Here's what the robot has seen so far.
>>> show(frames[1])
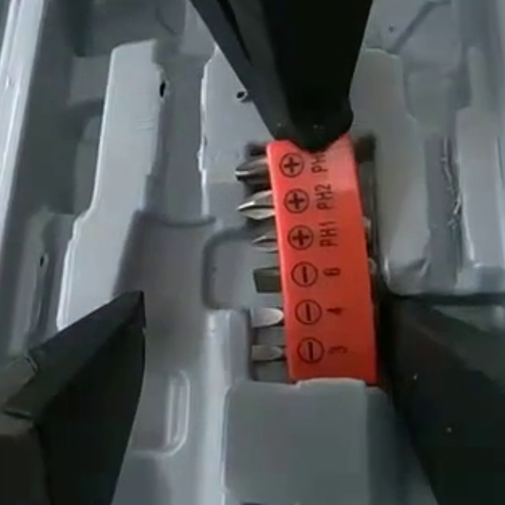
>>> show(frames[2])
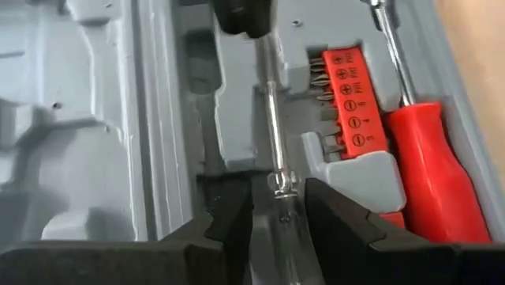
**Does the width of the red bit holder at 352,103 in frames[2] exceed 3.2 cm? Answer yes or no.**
no

